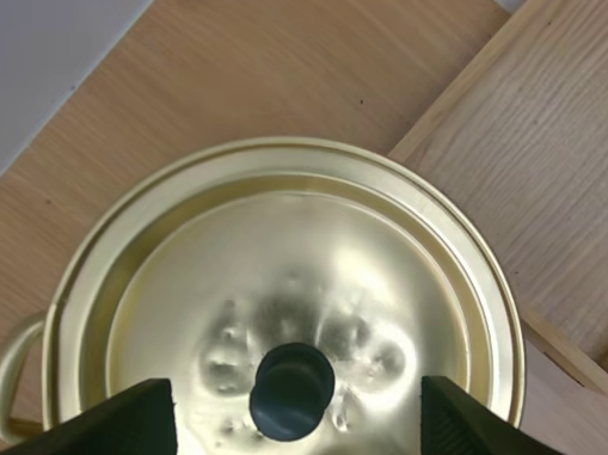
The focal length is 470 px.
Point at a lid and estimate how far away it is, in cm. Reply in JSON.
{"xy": [259, 245], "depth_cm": 15.5}
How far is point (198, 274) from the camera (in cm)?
15.5
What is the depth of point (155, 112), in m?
0.244
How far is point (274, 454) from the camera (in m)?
0.168
